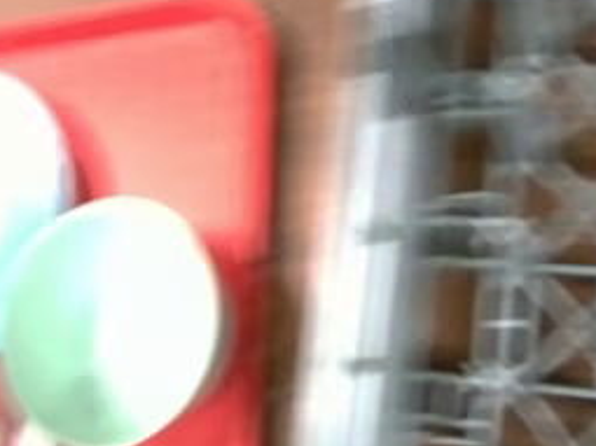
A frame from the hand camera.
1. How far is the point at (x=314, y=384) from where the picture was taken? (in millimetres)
361 mm
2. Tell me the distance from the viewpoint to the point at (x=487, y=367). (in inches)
12.7 in
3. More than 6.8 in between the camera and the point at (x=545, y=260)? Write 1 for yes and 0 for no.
1
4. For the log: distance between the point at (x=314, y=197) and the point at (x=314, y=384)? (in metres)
0.092 m
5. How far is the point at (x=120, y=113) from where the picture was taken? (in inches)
17.0 in
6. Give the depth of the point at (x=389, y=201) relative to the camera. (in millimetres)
352 mm
